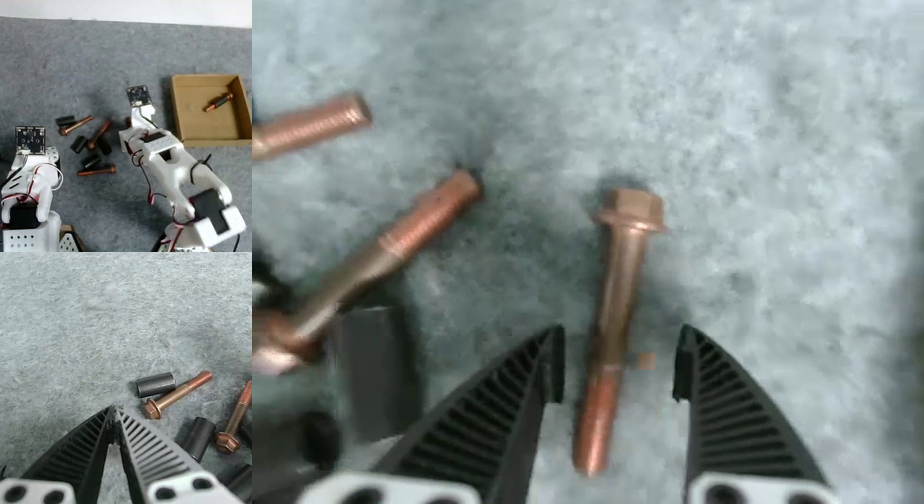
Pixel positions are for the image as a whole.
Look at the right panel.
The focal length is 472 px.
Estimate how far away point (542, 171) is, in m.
0.13
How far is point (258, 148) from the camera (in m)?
0.13
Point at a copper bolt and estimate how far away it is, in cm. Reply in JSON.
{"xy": [620, 305], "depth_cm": 11.9}
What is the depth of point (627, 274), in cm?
11.8
